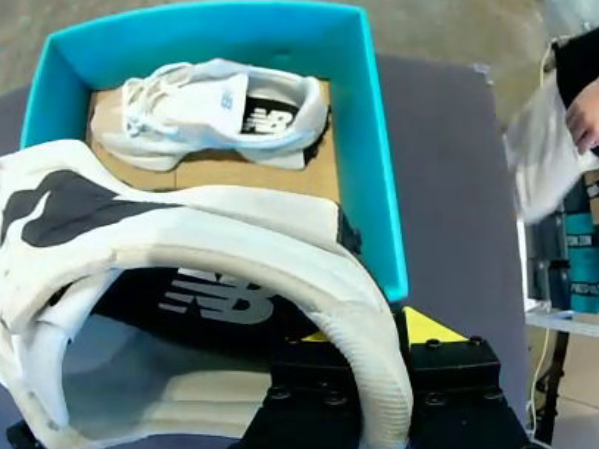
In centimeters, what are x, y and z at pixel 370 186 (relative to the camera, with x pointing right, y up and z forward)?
(6.9, 3.7, 29.5)

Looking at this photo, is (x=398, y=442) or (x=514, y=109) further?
(x=514, y=109)

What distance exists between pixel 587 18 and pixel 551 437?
4220 mm

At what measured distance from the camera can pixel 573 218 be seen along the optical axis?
0.912 m

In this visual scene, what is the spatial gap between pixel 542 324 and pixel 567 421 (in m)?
0.956

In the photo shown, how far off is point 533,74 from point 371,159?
2138 millimetres

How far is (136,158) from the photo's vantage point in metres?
0.325

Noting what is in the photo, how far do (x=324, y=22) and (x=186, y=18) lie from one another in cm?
14.9

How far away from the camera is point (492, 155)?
0.444 meters

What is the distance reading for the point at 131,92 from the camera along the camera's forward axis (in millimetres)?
271

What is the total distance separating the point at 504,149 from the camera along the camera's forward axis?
0.449m

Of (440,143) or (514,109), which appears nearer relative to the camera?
(440,143)

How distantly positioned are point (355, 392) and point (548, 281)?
149.4cm

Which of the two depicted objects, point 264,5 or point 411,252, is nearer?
point 264,5

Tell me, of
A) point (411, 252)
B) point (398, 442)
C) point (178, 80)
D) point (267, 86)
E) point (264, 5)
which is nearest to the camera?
point (398, 442)

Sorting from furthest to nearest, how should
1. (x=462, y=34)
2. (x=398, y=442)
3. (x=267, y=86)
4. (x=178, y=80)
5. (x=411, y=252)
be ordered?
(x=462, y=34) → (x=411, y=252) → (x=267, y=86) → (x=178, y=80) → (x=398, y=442)

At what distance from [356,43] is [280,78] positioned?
88 mm

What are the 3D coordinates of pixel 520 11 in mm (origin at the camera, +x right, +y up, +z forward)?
(1611, 1694, 1527)

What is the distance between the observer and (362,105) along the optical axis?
290 millimetres

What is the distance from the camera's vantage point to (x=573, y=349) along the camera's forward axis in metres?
1.188

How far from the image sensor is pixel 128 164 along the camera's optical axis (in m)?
0.353

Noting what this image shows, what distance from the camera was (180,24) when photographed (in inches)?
10.19

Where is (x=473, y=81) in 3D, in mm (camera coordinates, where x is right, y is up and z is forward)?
(301, 259, 448)
